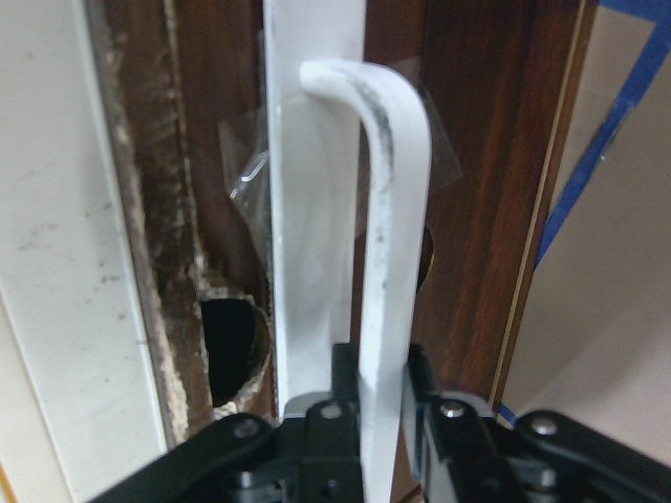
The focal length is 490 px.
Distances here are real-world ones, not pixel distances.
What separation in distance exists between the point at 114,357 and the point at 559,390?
250mm

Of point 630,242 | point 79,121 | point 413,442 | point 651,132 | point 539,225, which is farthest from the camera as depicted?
point 539,225

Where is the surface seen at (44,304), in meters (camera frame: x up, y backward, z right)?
(-0.012, -0.111, -0.068)

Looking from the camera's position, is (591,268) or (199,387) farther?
(591,268)

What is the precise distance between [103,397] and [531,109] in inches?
7.51

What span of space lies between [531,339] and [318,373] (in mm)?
176

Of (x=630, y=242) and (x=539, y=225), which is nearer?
(x=630, y=242)

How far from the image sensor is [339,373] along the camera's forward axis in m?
0.130

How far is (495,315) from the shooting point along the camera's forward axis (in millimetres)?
263

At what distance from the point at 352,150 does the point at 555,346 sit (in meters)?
0.204

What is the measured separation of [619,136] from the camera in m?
0.221

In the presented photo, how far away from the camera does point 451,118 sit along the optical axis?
17.4cm

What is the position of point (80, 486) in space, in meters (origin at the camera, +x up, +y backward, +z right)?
(-0.066, -0.135, -0.073)

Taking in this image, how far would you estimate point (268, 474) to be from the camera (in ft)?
0.335

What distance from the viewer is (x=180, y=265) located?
12.1 centimetres

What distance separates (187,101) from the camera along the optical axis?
0.352 feet

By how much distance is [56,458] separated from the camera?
0.418 feet

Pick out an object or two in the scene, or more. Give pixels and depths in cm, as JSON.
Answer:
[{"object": "handle", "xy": [393, 210], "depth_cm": 11.1}]
